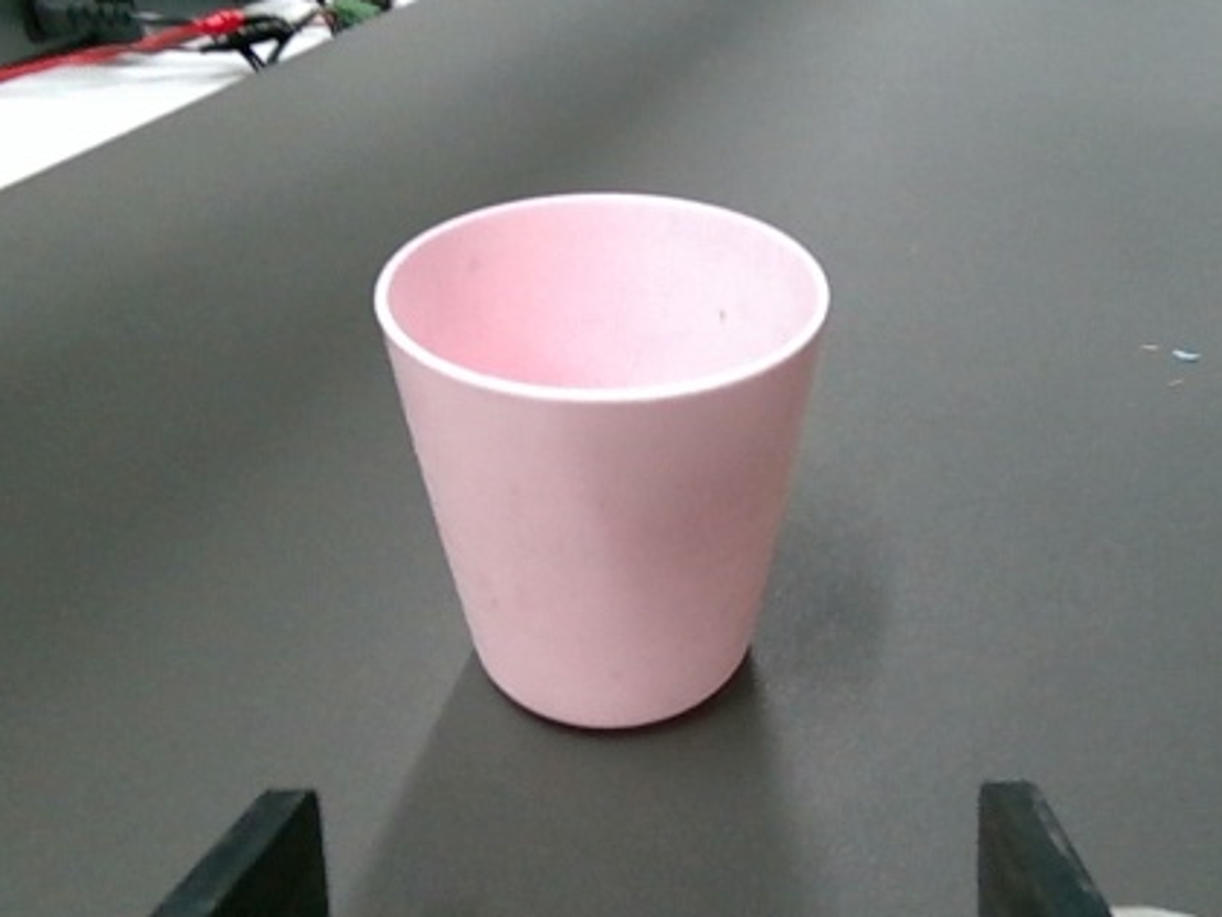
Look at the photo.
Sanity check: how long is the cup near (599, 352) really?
Approx. 9.9 cm.
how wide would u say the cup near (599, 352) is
Approx. 6.5 cm.
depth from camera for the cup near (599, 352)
Approx. 23.1 cm.
